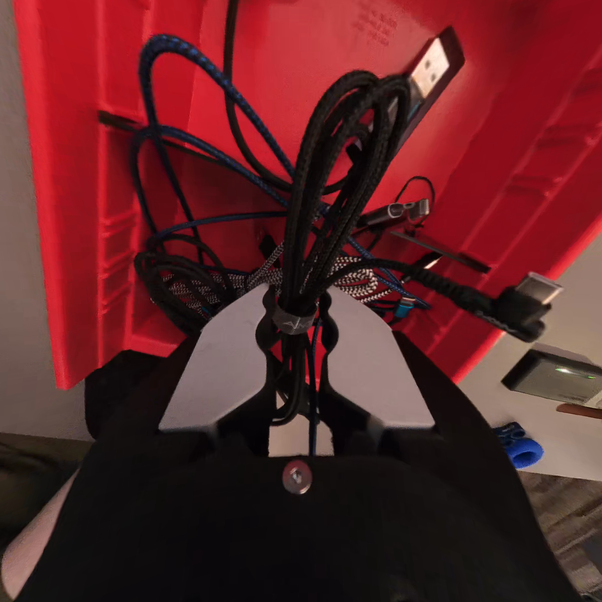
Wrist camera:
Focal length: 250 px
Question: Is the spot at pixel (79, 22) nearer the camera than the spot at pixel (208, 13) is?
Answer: Yes.

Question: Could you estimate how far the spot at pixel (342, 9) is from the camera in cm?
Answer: 14.1

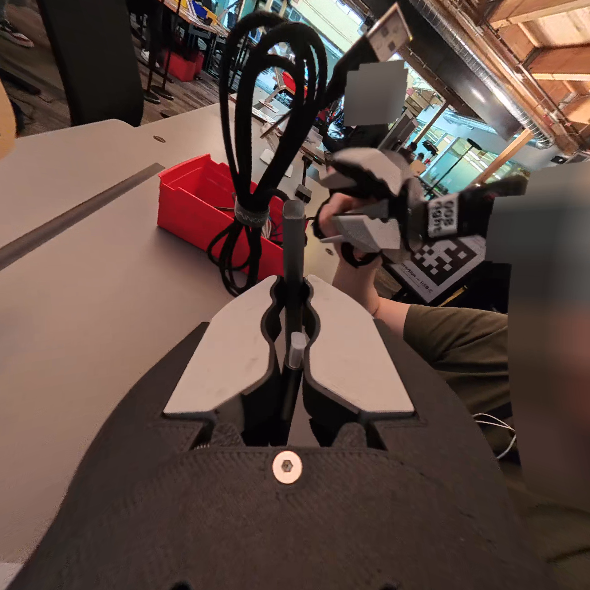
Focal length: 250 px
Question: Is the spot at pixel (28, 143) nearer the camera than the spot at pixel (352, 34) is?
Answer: Yes.

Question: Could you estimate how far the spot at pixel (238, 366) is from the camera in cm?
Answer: 7.6

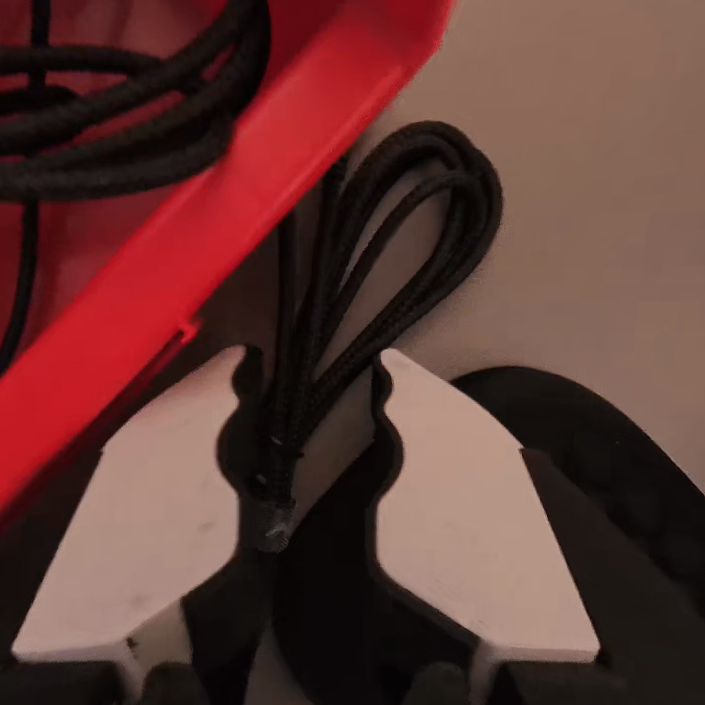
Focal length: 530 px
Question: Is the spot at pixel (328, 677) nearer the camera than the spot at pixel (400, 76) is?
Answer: No.

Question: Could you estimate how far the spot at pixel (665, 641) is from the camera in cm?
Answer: 6.4

